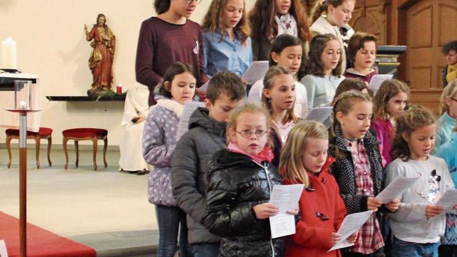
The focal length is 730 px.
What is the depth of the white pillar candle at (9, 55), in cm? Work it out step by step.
Opposite edges: (9, 37), (9, 69)
Physical size ≈ 15.5 cm
Size in the image = 69 - 37 = 32 px
Depth = focal length · physical size / size in the image = 730 · 15.5 / 32 = 353.6 cm
